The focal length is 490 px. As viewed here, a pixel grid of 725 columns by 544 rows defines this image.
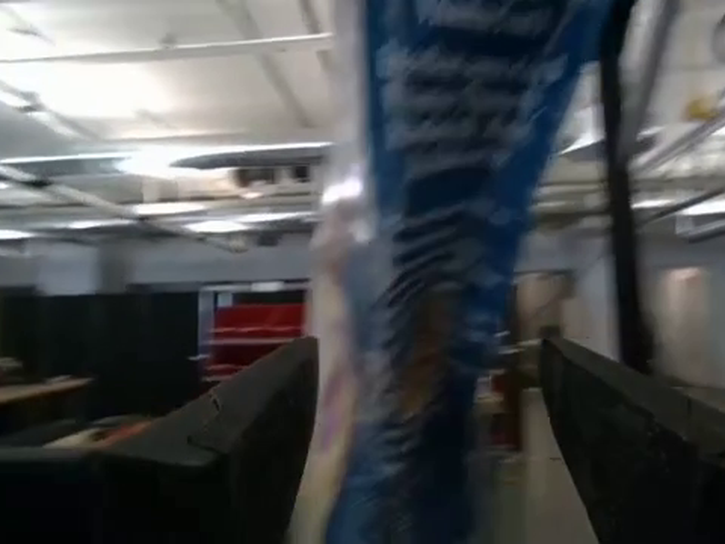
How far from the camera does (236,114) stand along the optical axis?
12.847 ft

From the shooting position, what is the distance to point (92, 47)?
307.7cm

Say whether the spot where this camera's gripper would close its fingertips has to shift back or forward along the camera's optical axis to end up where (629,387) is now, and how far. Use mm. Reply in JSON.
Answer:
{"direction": "back", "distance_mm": 32}

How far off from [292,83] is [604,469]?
3727mm

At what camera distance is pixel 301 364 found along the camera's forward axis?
0.092 m

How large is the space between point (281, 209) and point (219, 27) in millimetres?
2323

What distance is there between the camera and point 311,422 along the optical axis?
9.7cm

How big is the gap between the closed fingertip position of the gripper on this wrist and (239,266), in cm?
523.9

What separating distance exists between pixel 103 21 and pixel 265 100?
1.142 meters

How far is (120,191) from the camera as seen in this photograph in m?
4.896

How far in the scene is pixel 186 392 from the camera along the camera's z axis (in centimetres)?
438.0

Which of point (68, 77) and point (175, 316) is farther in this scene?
point (175, 316)

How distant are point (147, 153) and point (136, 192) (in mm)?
839

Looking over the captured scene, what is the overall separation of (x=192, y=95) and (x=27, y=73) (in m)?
0.996

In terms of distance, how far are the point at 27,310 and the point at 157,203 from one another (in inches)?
62.88

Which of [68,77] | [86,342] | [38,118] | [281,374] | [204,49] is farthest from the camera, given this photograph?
[86,342]

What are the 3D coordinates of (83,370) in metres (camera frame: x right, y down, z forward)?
(-2.482, 0.887, 4.509)

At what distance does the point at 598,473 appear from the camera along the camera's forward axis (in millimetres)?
81

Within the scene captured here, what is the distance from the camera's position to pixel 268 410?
0.074m

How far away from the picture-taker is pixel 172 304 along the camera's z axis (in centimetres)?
490.7

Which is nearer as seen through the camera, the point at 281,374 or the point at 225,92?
the point at 281,374

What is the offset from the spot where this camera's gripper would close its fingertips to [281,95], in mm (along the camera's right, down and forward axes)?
(-607, -1316, 3549)

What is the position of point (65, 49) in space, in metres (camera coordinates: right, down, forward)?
(-1.792, -1.349, 3.075)

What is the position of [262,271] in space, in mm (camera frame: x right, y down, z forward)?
(-1030, -6, 5149)

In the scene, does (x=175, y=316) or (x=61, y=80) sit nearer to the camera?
(x=61, y=80)

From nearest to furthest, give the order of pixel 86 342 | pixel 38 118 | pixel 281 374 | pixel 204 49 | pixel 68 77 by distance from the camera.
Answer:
pixel 281 374
pixel 204 49
pixel 68 77
pixel 38 118
pixel 86 342

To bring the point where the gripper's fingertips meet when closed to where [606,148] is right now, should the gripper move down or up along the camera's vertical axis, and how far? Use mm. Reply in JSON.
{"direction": "up", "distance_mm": 188}
